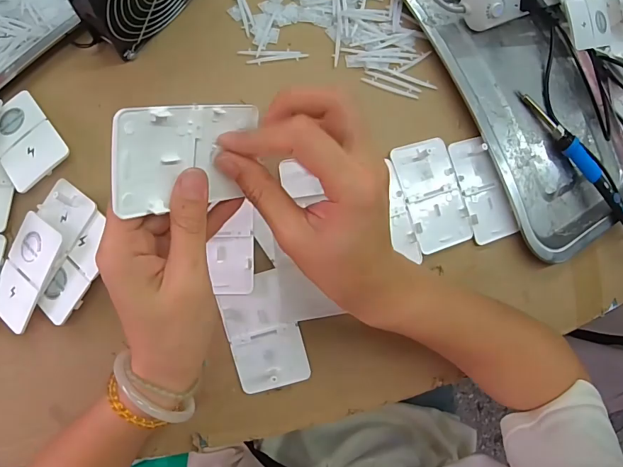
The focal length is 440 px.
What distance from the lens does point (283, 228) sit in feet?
0.74

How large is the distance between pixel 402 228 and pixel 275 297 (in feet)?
0.37

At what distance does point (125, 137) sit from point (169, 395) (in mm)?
139

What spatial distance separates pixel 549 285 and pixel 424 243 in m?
0.14

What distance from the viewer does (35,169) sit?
279mm

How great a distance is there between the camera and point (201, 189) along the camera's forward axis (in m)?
0.21

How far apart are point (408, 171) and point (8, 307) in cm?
33.3

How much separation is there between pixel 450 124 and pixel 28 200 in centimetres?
35.8

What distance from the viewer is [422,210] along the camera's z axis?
0.34 metres

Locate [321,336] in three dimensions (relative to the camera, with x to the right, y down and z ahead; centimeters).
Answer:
(0.9, 7.7, 32.4)

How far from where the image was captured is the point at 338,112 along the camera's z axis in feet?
0.70

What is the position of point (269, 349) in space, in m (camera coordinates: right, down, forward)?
(-0.029, 0.086, 0.316)

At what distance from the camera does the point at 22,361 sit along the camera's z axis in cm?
28.3

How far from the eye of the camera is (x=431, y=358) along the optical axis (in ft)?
1.11

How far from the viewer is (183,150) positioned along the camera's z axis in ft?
0.68

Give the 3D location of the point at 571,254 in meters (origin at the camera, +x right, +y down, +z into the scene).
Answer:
(0.247, 0.016, 0.354)

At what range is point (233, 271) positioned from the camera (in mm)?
311
